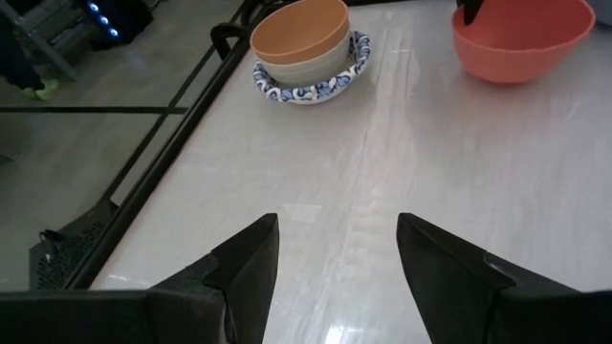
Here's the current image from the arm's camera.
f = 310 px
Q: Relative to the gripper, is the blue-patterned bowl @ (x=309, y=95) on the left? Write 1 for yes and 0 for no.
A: 1
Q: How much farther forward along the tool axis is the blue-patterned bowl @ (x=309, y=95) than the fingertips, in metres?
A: 0.388 metres
